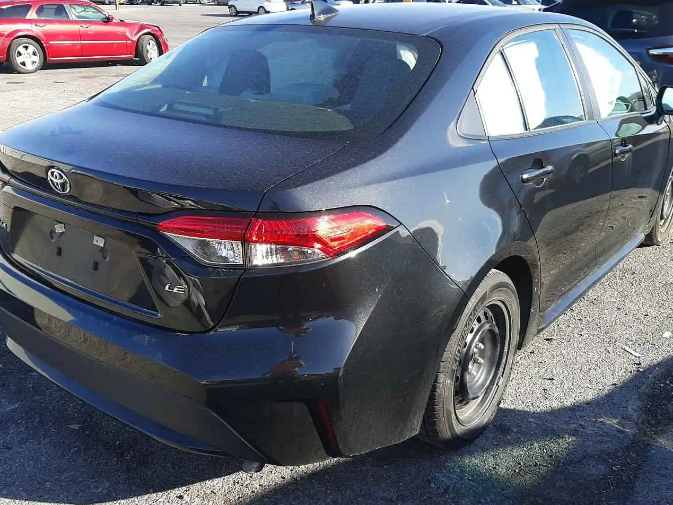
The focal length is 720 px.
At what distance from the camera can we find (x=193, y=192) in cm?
211

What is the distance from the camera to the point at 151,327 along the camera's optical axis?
2.25 meters

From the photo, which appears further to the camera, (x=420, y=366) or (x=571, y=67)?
(x=571, y=67)

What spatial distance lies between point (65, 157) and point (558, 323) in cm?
302

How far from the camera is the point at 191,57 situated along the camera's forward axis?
3.33m

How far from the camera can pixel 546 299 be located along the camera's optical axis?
343 cm

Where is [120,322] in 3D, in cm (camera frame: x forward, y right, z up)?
(231, -70, -22)

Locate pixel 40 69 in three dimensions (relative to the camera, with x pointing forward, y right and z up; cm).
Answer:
(1597, -659, 406)

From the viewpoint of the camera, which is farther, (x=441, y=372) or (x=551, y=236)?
(x=551, y=236)

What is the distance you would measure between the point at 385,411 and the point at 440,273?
0.50 meters

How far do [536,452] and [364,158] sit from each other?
152 cm

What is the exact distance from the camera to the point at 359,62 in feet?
9.50

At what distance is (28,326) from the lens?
8.61ft

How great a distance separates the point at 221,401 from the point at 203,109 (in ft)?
3.97

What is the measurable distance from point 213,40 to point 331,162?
1.47 meters

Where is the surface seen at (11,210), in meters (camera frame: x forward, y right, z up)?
(2.68, -1.21, 0.16)

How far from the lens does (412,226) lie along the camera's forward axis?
2.36m

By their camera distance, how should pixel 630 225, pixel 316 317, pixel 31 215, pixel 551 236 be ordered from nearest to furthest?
pixel 316 317 < pixel 31 215 < pixel 551 236 < pixel 630 225

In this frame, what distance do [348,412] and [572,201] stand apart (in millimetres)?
1677

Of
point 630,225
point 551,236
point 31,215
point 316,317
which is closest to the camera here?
point 316,317

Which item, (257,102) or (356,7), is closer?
(257,102)

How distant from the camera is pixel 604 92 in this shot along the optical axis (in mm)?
3884

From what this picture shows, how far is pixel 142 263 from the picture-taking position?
2.22 m
